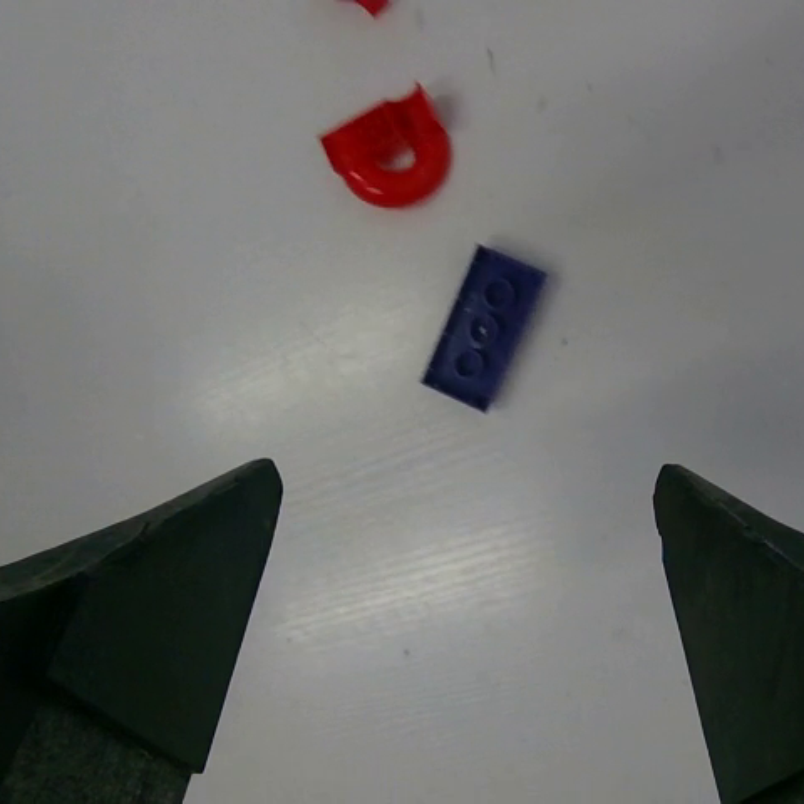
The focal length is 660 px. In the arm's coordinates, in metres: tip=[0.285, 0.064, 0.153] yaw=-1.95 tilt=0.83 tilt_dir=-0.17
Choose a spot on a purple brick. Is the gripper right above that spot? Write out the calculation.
Purple brick: pixel (486, 327)
Going straight down, the gripper lands at: (551, 419)
Gap right in the image: about -0.026 m
Gap up in the image: about 0.039 m
Image right, in the arm's axes = (cos(yaw), sin(yaw)) = (cos(-1.95), sin(-1.95)) = (-0.370, -0.929)
Image up, in the arm's axes = (-sin(yaw), cos(yaw)) = (0.929, -0.370)
Move = gap right * image right + gap up * image up = -0.026 * (-0.370, -0.929) + 0.039 * (0.929, -0.370) = (0.046, 0.010) m
Target = tip + move = (0.285, 0.064) + (0.046, 0.010) = (0.331, 0.074) m
Length of the move = sqrt(0.046^2 + 0.010^2) = 0.047 m
Lined up (within 0.02 m)? 0.047 >= 0.02, so no
